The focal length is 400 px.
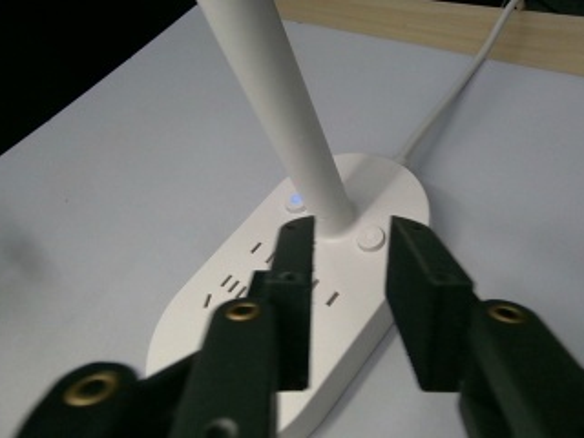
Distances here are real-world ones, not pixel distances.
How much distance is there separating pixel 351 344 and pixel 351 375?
22 mm

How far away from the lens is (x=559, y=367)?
0.055 m

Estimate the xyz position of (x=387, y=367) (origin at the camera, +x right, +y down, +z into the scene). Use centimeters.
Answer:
(4.6, 7.2, 19.0)

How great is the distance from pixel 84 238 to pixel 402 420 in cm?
27.8

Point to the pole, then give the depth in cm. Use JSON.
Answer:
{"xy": [281, 101], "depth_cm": 14.4}

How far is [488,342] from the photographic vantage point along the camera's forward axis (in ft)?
0.206

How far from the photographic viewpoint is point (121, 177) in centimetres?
36.3

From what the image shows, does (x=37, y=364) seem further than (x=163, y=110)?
No

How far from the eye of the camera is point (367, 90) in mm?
315

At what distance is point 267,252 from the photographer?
0.712 ft

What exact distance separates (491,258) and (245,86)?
0.151m

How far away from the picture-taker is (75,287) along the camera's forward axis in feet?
0.989

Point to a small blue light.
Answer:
(294, 199)

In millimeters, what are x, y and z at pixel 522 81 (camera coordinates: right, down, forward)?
(159, -95, 263)

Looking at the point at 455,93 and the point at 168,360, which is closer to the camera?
the point at 168,360

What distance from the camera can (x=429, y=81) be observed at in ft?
0.972

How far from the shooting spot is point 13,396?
10.34 inches

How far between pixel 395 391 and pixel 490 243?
3.63 inches

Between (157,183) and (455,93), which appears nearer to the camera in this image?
(455,93)
